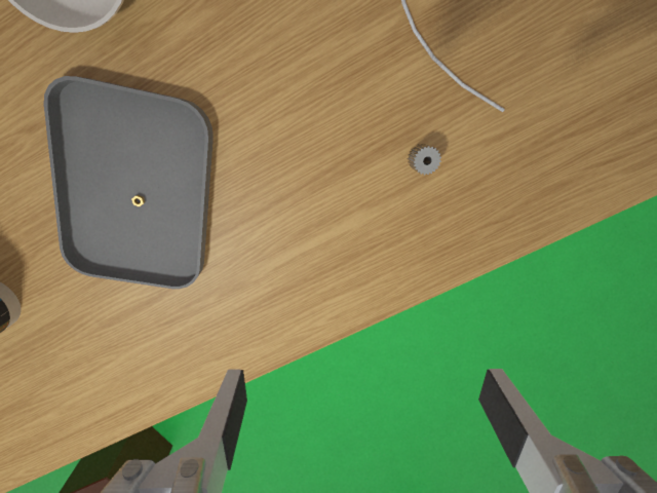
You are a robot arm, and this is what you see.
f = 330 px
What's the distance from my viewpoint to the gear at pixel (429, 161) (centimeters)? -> around 31.9 cm
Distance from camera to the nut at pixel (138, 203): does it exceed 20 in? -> no
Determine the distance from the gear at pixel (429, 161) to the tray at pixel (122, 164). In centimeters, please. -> around 29.7 cm
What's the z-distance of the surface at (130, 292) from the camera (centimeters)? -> around 37.9 cm
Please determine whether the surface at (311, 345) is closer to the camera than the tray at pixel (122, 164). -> no
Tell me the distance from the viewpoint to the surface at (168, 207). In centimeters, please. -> around 33.9 cm
